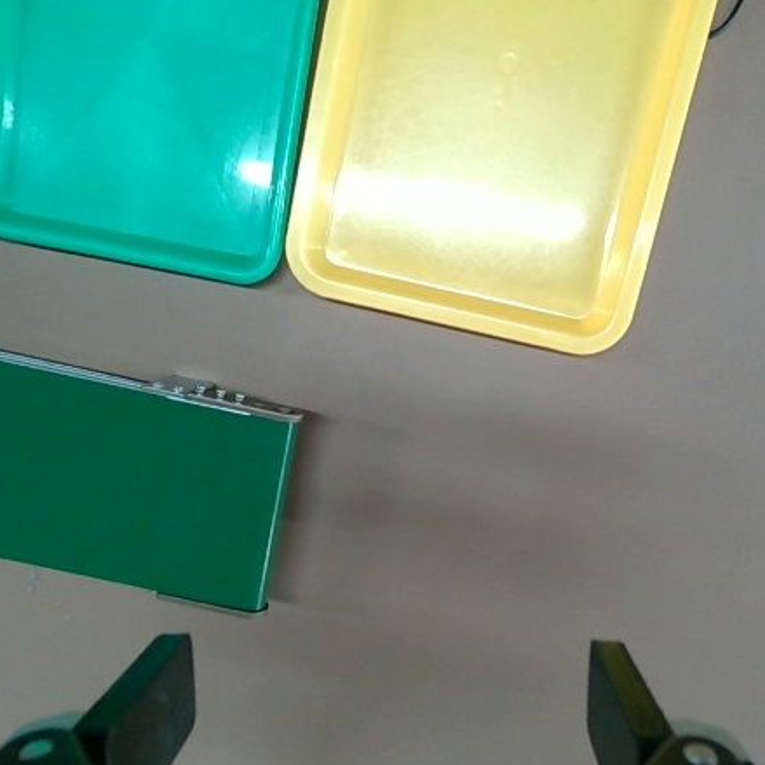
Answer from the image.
- move to the tray at (494, 129) in tool frame: Right by 54 mm, up by 231 mm, forward by 373 mm.
